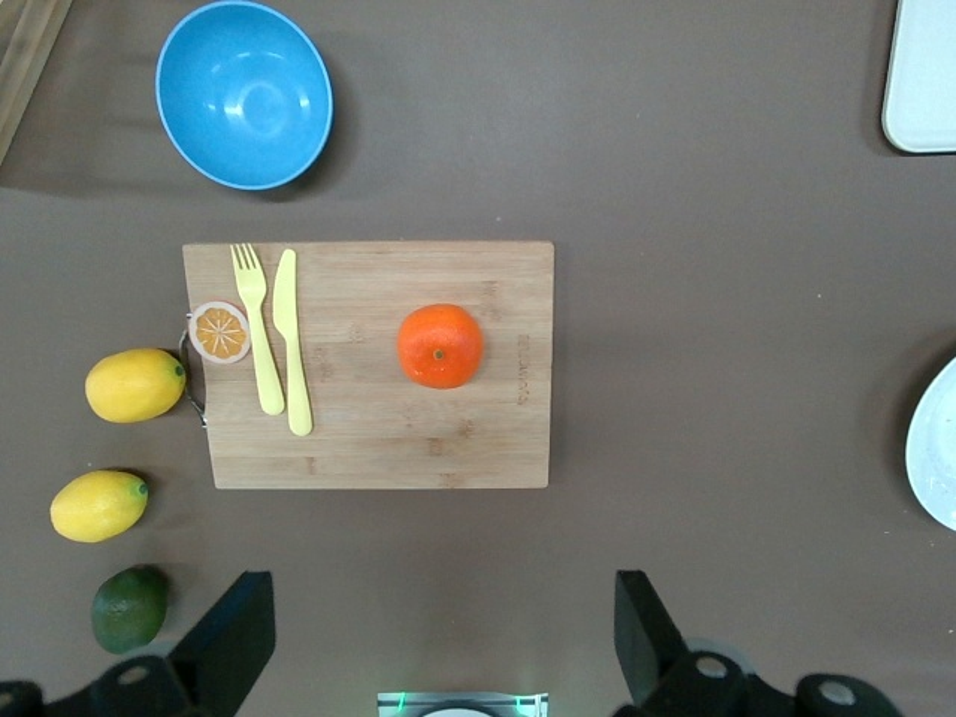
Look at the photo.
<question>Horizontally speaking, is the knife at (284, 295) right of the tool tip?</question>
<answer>no</answer>
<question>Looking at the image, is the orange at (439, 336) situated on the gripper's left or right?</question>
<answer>left</answer>
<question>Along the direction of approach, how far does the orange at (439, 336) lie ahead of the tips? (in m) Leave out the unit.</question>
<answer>0.318</answer>
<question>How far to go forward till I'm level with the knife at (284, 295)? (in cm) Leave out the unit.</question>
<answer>36.1</answer>
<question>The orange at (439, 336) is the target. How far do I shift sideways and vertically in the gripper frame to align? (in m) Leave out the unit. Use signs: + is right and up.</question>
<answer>[-0.025, 0.058]</answer>
